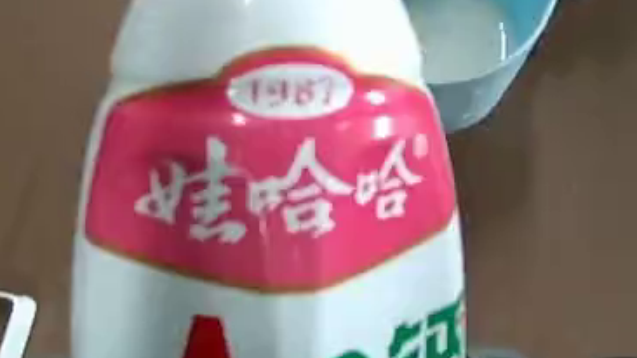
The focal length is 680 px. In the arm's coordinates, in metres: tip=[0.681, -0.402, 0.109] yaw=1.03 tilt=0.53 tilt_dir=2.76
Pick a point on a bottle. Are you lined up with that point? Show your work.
Bottle: at (268, 235)
Spot straight below the gripper: (310, 306)
Gap right in the image ≈ 0.008 m (as if seen from straight overhead; perspective puts the point's pixel left of the landing spot)
Gap up in the image ≈ 0.002 m
Image right, in the arm's axes = (cos(yaw), sin(yaw)) = (cos(1.03), sin(1.03)) = (0.515, 0.857)
Image up, in the arm's axes = (-sin(yaw), cos(yaw)) = (-0.857, 0.515)
Move = gap right * image right + gap up * image up = 0.008 * (0.515, 0.857) + 0.002 * (-0.857, 0.515) = (0.002, 0.008) m
New position = tip + move = (0.681, -0.402) + (0.002, 0.008) = (0.683, -0.394) m
Distance to move = sqrt(0.002^2 + 0.008^2) = 0.008 m
Lined up (within 0.02 m)? 0.008 < 0.02, so yes
